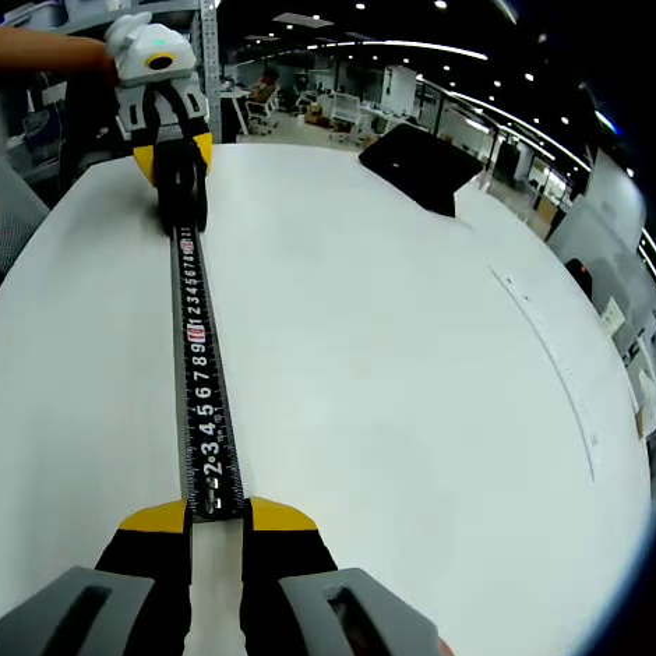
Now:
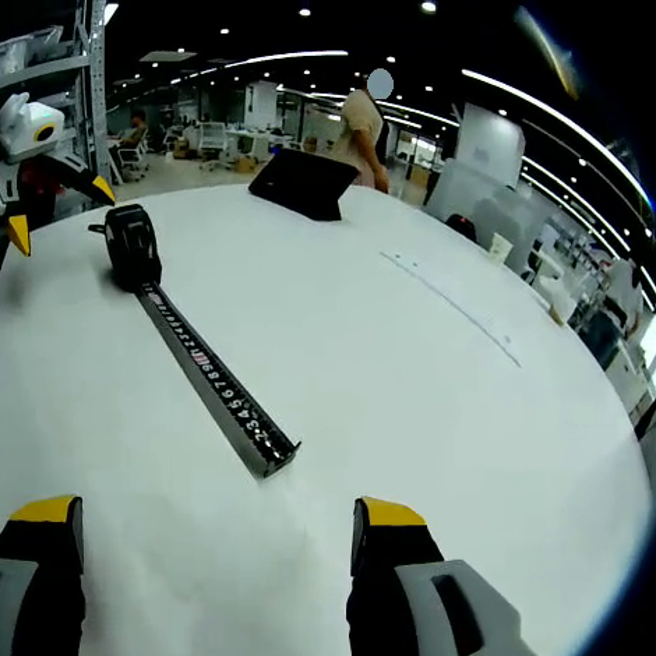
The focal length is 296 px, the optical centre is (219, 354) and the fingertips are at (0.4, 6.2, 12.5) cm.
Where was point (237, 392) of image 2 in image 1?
[216, 396]
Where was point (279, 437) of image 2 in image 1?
[233, 482]
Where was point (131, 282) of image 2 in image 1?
[171, 224]
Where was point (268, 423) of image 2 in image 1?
[230, 455]
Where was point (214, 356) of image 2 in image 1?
[213, 335]
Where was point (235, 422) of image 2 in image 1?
[189, 436]
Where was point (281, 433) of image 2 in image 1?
[238, 477]
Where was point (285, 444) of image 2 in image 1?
[234, 494]
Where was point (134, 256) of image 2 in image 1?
[176, 193]
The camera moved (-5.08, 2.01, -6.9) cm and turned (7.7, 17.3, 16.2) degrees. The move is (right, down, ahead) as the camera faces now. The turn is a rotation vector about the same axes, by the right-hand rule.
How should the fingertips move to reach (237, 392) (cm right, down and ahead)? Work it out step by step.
Match in image 1: (216, 396)
Lens distortion: small
Without the rotation = (216, 396) rotated by (-7.7, -17.3, -16.2) degrees = (142, 453)
Shift in x = 142 − 237 = -95 px
Pixels from centre = 142 − 219 = -77 px
Depth = (focal length × move right − pixels from centre × move ahead) ÷ shift = (296 × (-5.08) − (-77) × (-6.9)) ÷ (-95) = (-1503.68 − 531.3) ÷ (-95) = -2034.98 ÷ (-95) = 21.4 cm
Right of the camera = (x − centre x) × depth ÷ focal length = (237 − 219) × 21.4 ÷ 296 = 1.3 cm
Down from the camera = (y − centre y) × depth ÷ focal length = (392 − 354) × 21.4 ÷ 296 = 2.7 cm
From the fingertips = (right, down, depth) − fingertips = (1.3, 2.7, 21.4) − (0.4, 6.2, 12.5) = (0.9, -3.5, 8.9) cm
Between the fingers? no
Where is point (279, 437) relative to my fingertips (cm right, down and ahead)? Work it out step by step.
Match in image 1: (233, 482)
Lens distortion: small
Without the rotation = (233, 482) rotated by (-7.7, -17.3, -16.2) degrees = (186, 537)
Shift in y = 537 − 437 = 100 px
Pixels from centre = 537 − 354 = 183 px
Depth = (focal length × move down − pixels from centre × move ahead) ÷ shift = (296 × 2.01 − 183 × (-6.9)) ÷ 100 = (594.96 − (-1262.7)) ÷ 100 = 1857.66 ÷ 100 = 18.6 cm
Right of the camera ≈ 4.0 cm
Down from the camera ≈ 5.5 cm
From the fingertips = (right, down, depth) − fingertips = (4.0, 5.5, 18.6) − (0.4, 6.2, 12.5) = (3.6, -0.7, 6.1) cm
Between the fingers? no
